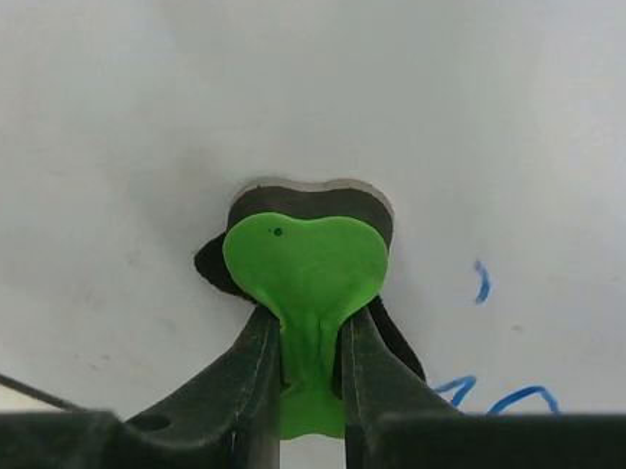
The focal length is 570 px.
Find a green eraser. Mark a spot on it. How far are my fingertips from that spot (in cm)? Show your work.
Where the fingertips would meet: pixel (318, 316), depth ≈ 14.9 cm
Green eraser: pixel (306, 246), depth ≈ 12.0 cm
Forward = object depth − fingertip depth = 12.0 − 14.9 = -2.9 cm
Right of the fingertips ≈ -0.1 cm
Down from the fingertips ≈ -1.9 cm
Distance = √(forward² + right² + down²) = √((-2.9)² + (-0.1)² + (-1.9)²) = 3.5 cm
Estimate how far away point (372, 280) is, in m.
0.12
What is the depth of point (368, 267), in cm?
12.2
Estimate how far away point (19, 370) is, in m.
0.22
